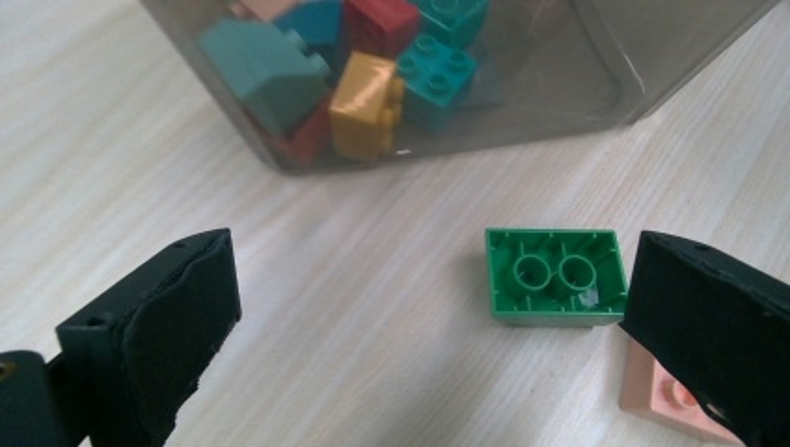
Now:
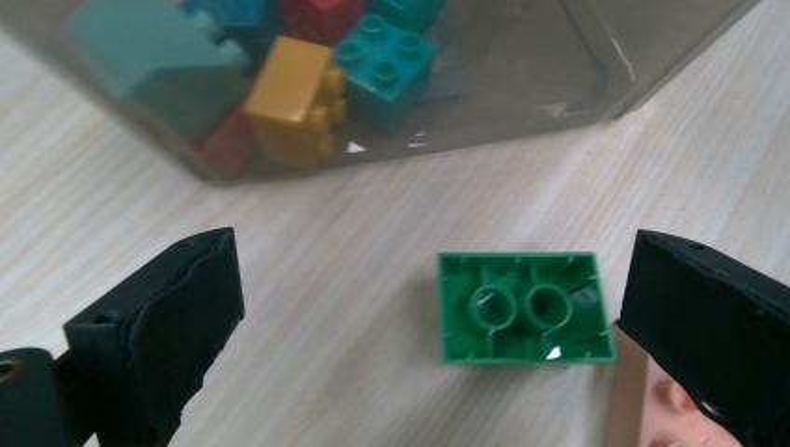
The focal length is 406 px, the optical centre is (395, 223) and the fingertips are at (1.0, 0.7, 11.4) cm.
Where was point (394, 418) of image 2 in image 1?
[447, 366]
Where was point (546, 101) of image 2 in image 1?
[569, 109]
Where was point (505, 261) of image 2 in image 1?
[541, 237]
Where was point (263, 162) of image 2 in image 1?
[332, 156]
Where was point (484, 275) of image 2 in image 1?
[521, 249]
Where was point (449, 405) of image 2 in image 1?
[493, 356]
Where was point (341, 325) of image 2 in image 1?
[401, 290]
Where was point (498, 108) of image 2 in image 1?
[531, 113]
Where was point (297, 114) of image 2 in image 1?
[372, 114]
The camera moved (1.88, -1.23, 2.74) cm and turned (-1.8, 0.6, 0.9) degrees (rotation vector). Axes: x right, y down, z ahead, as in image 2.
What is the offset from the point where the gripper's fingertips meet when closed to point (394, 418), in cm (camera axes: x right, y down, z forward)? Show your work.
In image 1: (447, 366)
Lens distortion: small
Corrected for the turn = (447, 366) rotated by (1.8, -0.6, -0.9) degrees = (444, 351)
Parallax in y = 351 - 418 = -67 px
Pixels from centre = 351 - 223 = 128 px
Depth = (focal length * move down - pixels from centre * move ahead) / parallax = (406 * (-1.23) - 128 * 2.74) / (-67) = (-499.38 - 350.72) / (-67) = -850.1 / (-67) = 12.7 cm
Right of the camera = (x - centre x) * depth / focal length = (394 - 395) * 12.7 / 406 = 0.0 cm
Down from the camera = (y - centre y) * depth / focal length = (418 - 223) * 12.7 / 406 = 6.1 cm
Offset = (right, down, depth) - fingertips = (0.0, 6.1, 12.7) - (1.0, 0.7, 11.4) = (-1.0, 5.4, 1.3) cm
Between the fingers? no
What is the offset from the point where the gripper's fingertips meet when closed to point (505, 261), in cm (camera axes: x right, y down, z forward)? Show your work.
In image 1: (541, 237)
Lens distortion: small
Corrected for the turn = (541, 237) rotated by (1.8, -0.6, -0.9) degrees = (536, 222)
Parallax in y = 222 - 261 = -39 px
Pixels from centre = 222 - 223 = -1 px
Depth = (focal length * move down - pixels from centre * move ahead) / parallax = (406 * (-1.23) - (-1) * 2.74) / (-39) = (-499.38 - (-2.74)) / (-39) = -496.64 / (-39) = 12.7 cm
Right of the camera = (x - centre x) * depth / focal length = (505 - 395) * 12.7 / 406 = 3.4 cm
Down from the camera = (y - centre y) * depth / focal length = (261 - 223) * 12.7 / 406 = 1.2 cm
Offset = (right, down, depth) - fingertips = (3.4, 1.2, 12.7) - (1.0, 0.7, 11.4) = (2.4, 0.5, 1.3) cm
Between the fingers? maybe
